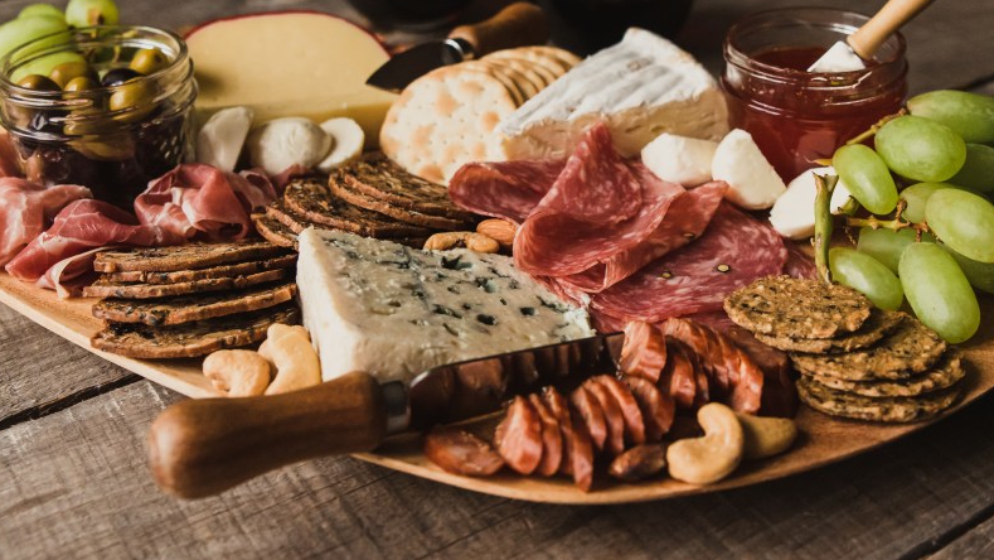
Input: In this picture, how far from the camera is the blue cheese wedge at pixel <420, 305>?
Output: approximately 634 millimetres
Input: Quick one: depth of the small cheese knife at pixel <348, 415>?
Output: approximately 567 millimetres
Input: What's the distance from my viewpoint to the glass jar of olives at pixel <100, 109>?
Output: approximately 711 millimetres
